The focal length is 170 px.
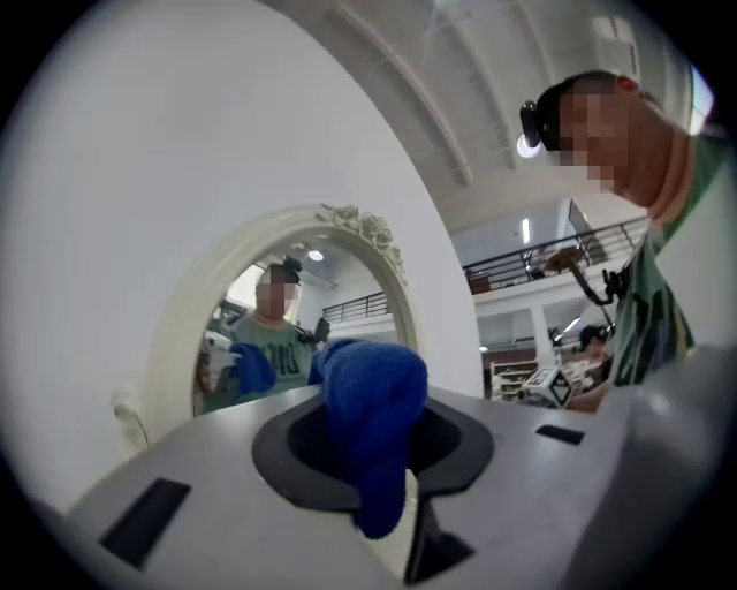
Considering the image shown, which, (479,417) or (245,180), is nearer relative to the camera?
(479,417)

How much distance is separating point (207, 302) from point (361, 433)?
7.68 inches

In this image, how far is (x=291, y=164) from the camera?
0.289 meters

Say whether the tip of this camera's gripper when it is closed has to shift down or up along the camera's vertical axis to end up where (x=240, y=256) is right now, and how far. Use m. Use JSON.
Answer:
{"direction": "up", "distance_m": 0.100}

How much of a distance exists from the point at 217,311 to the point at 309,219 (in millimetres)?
198

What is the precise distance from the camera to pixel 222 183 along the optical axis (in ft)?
0.600

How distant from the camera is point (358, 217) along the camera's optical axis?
0.358 meters

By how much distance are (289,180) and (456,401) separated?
0.387 m

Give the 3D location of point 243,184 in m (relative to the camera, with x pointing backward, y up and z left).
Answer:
(-0.208, 0.169, 0.191)

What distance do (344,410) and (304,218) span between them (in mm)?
282

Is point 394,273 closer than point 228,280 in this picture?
No

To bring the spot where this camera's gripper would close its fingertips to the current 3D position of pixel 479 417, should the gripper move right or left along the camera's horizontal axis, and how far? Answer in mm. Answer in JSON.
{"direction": "right", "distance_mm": 39}

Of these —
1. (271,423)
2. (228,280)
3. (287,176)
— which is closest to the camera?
(271,423)

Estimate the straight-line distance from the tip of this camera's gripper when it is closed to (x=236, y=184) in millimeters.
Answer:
313

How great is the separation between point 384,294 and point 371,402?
0.406 meters

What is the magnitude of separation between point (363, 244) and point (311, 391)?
347 millimetres

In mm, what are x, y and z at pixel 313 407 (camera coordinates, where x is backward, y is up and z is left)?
(-71, -53, 25)

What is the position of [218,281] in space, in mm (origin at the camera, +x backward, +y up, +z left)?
(-160, 14, 169)

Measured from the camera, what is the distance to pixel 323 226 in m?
0.293

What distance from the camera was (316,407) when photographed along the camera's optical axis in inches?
2.81

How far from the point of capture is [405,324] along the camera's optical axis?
1.550 feet

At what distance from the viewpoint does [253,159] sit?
0.740ft

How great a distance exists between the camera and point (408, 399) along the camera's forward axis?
7.3cm

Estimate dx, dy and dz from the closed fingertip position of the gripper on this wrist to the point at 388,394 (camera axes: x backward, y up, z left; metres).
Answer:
(0.038, 0.008, -0.001)

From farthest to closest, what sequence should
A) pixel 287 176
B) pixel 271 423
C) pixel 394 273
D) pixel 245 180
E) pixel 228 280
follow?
pixel 394 273 → pixel 287 176 → pixel 245 180 → pixel 228 280 → pixel 271 423

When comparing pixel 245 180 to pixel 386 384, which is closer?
pixel 386 384

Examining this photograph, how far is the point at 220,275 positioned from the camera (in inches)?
6.42
